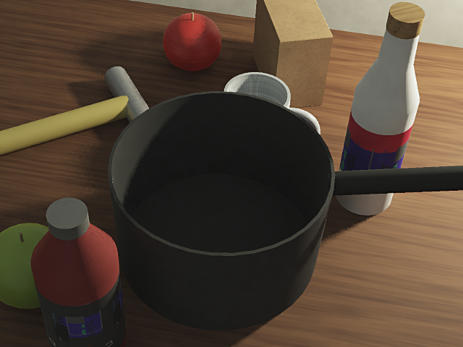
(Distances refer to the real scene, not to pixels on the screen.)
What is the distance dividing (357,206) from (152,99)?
277 mm

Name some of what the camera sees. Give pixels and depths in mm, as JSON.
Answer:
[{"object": "pot", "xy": [231, 204], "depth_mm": 818}, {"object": "hammer", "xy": [79, 117], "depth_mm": 870}]

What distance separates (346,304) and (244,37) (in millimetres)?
414

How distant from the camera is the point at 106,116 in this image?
0.881 metres

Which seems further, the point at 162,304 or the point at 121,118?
the point at 121,118

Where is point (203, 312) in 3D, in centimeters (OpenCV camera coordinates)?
(-2.4, 12.2, 69.8)

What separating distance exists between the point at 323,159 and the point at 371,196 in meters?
0.095

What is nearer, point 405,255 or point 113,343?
point 113,343

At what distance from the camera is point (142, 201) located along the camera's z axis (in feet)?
2.676

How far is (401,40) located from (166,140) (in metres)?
0.251

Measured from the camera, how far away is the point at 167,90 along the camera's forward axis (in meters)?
0.942

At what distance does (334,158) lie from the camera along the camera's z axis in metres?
0.875

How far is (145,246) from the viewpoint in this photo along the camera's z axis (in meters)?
0.662

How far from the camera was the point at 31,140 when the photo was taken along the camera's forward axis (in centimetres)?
85.4

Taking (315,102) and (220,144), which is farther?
(315,102)

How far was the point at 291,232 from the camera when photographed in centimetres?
79.6

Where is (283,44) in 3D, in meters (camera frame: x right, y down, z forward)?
(0.057, -0.139, 0.856)

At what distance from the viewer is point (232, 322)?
0.710 meters
